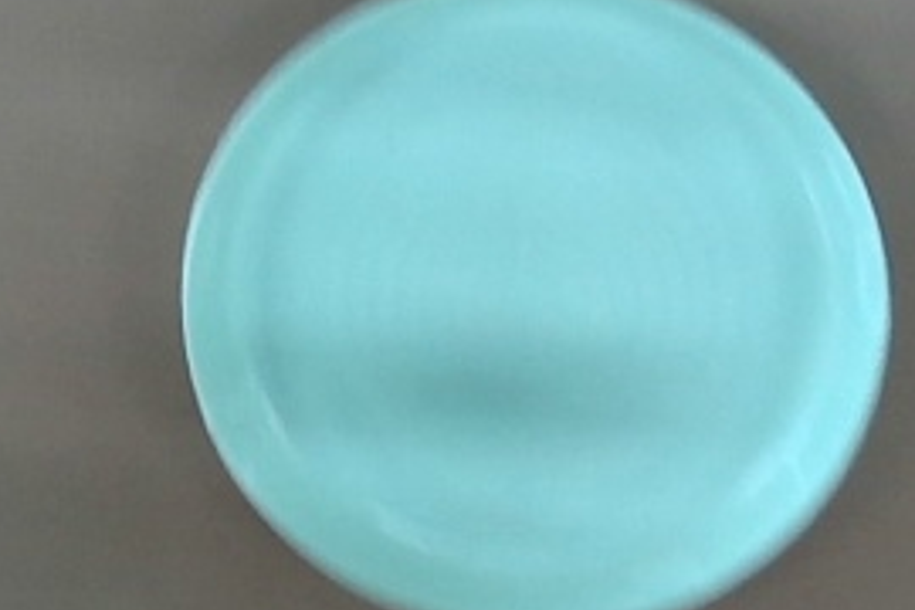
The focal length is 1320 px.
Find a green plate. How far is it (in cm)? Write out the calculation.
Location: (537, 252)
Endpoints: (184, 303), (886, 303)
Span in the image = 886 - 184 = 702 px
Physical span: about 18.7 cm
Distance from the camera = focal length * physical span / span in the image = 1320 * 18.7 / 702 = 35.2 cm
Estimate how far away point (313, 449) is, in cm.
37.4
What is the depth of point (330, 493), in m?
0.377
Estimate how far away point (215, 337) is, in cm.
36.0
